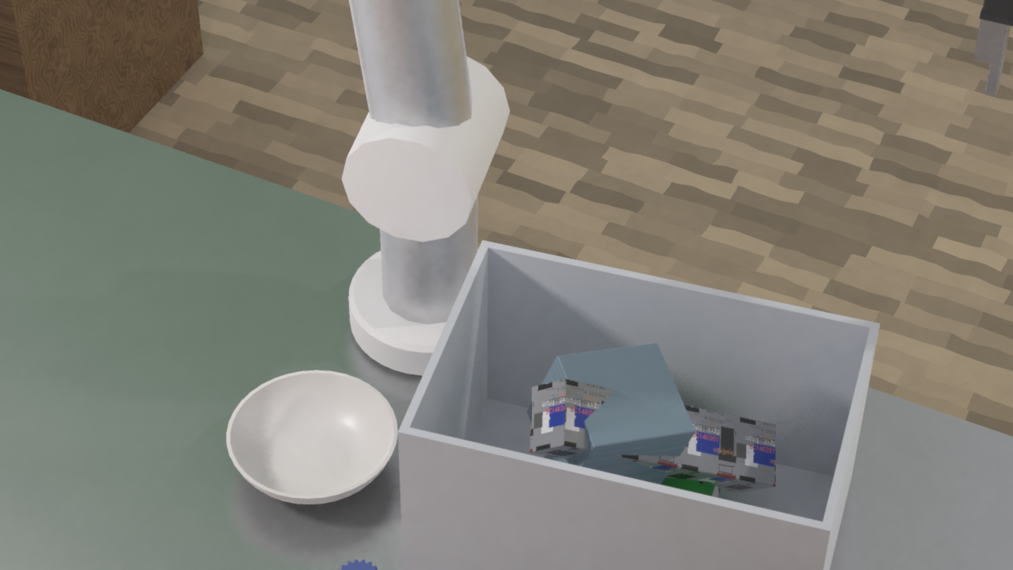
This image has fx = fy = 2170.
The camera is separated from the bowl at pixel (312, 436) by 1.71 m.
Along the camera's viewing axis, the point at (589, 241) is 3.08 m out.
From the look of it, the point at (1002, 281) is 3.03 m from the camera.
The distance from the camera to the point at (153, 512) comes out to 1.66 m.
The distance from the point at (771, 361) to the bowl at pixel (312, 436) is 0.37 m.
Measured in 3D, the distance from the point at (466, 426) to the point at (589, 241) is 1.42 m.
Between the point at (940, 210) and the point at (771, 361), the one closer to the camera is the point at (771, 361).
